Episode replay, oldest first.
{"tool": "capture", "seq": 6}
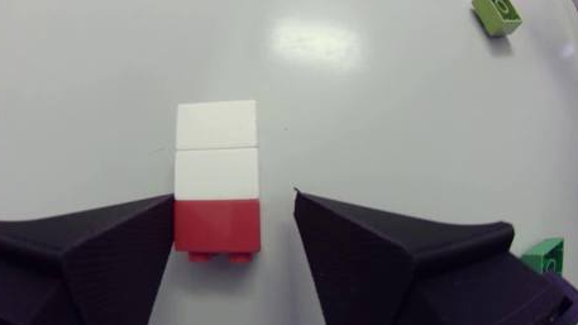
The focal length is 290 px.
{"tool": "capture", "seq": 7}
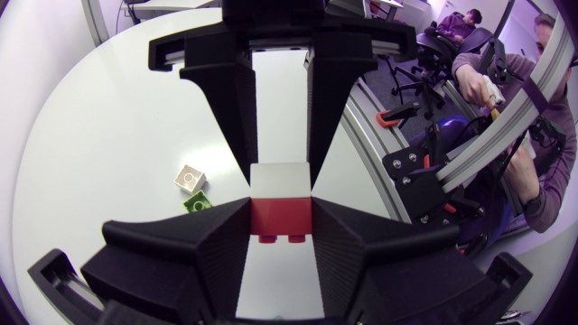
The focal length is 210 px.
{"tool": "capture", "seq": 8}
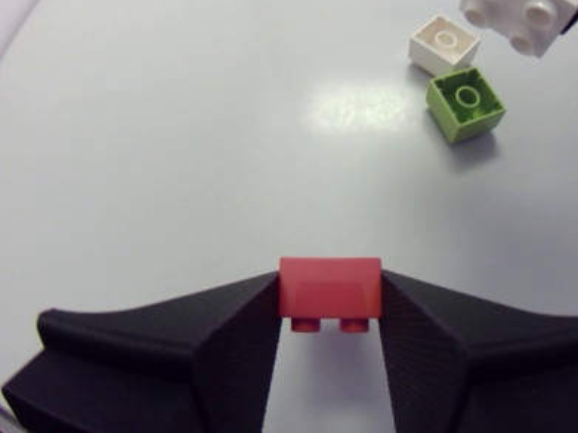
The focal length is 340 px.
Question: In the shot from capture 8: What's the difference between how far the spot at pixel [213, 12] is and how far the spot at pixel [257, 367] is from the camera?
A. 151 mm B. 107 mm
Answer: A.

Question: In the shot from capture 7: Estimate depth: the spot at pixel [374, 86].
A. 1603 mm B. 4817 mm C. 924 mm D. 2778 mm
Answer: A.

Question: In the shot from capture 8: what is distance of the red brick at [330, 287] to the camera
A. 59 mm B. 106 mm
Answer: B.

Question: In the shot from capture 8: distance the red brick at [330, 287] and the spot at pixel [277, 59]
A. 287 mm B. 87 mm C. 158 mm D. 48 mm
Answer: C.

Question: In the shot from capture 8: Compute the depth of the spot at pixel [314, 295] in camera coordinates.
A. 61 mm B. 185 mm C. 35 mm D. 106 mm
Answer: D.

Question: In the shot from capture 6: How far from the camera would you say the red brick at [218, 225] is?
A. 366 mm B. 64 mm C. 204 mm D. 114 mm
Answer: D.

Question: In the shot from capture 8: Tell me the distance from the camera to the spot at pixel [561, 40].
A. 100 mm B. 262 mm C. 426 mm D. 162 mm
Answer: D.

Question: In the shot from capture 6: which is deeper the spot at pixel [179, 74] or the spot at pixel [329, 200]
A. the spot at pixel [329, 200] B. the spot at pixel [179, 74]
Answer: B.

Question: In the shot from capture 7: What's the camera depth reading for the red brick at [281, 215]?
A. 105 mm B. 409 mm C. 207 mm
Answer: A.

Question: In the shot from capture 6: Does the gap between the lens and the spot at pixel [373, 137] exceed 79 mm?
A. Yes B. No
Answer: A.

